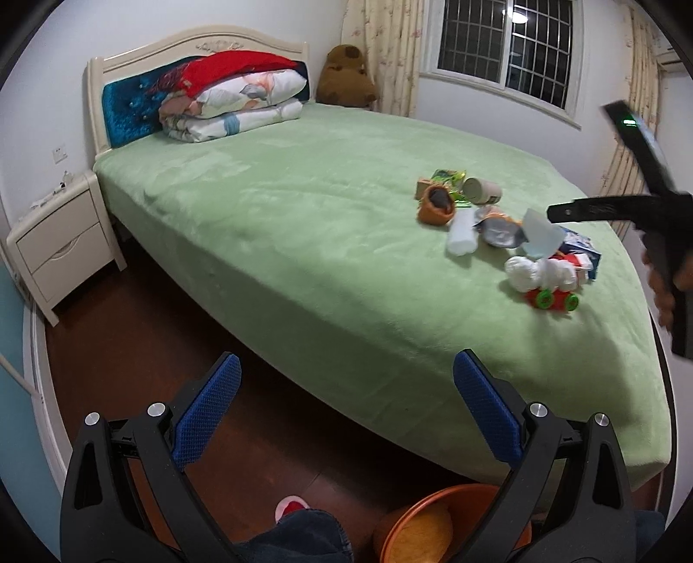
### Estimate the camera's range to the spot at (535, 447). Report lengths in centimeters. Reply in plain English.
From the lens, the spot at (535, 447) is about 5 cm away.

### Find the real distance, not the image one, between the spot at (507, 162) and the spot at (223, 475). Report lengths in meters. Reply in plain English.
The distance from the spot at (507, 162) to the spot at (223, 475) is 1.40 m.

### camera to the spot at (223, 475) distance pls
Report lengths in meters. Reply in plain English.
The camera sees the spot at (223, 475) at a depth of 0.48 m.

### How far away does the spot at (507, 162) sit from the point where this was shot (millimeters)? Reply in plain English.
In this image, the depth of the spot at (507, 162) is roughly 852 mm.

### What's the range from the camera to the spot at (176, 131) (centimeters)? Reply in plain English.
Along the camera's viewing axis, the spot at (176, 131) is 91 cm out.

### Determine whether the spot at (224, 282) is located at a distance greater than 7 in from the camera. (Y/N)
Y

